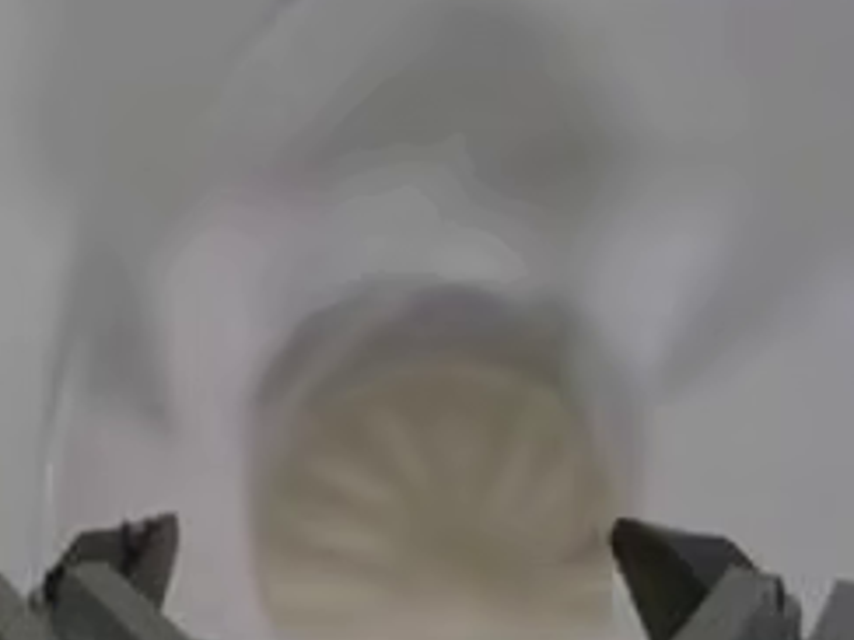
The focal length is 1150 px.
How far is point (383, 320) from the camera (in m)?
0.255
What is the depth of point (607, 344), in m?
0.258
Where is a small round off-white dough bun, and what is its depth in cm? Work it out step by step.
Pixel: (428, 480)
Endpoints: (257, 501), (614, 501)
Span in the image = 614 - 257 = 357 px
Physical span ~ 8.0 cm
Depth = focal length * physical span / span in the image = 1150 * 8.0 / 357 = 25.8 cm
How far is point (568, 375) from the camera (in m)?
0.258
